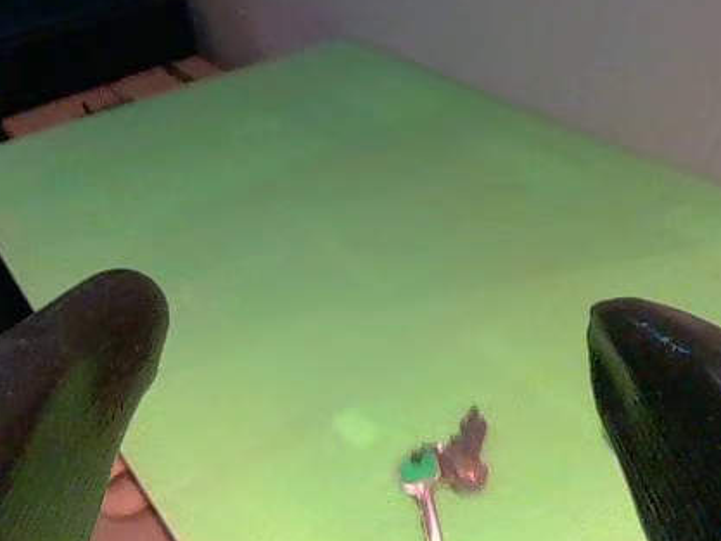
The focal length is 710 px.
The keys near (440, 474) have a depth from the camera of 33 cm.
Of the spot at pixel (713, 108) and the spot at pixel (535, 467), the one farther from the camera is the spot at pixel (713, 108).
Measured point to point, the spot at pixel (535, 467) and the keys near (440, 474) are 4 cm apart.
Of the spot at pixel (709, 133) and the spot at pixel (192, 4), the lower depth value goes to the spot at pixel (709, 133).
The spot at pixel (37, 249) lies at roughly 48 cm from the camera.
By my estimate, the spot at pixel (497, 465) is 33 cm from the camera.
The Euclidean distance from the spot at pixel (709, 133) to the spot at pixel (497, 465) measures 32 cm.
